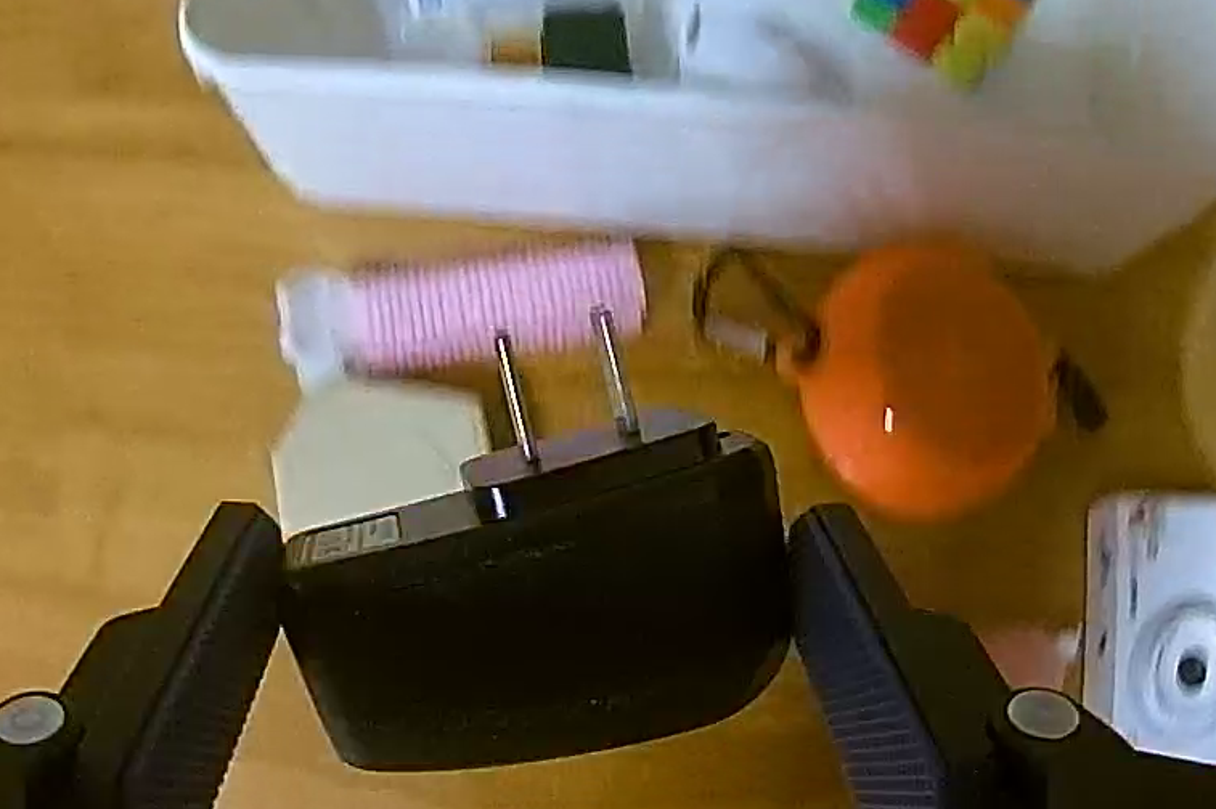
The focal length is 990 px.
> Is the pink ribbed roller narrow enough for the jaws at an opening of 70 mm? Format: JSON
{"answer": true}
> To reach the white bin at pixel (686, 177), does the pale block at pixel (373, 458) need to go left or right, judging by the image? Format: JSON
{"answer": "right"}
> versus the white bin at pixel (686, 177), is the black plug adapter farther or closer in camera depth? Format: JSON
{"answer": "closer"}
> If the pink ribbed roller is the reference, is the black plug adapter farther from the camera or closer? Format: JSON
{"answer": "closer"}
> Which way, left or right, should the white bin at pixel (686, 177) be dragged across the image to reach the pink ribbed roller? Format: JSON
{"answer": "left"}
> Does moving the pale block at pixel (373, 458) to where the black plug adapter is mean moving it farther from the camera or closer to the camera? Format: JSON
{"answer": "closer"}
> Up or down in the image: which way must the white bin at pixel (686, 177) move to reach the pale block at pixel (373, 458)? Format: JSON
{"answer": "down"}
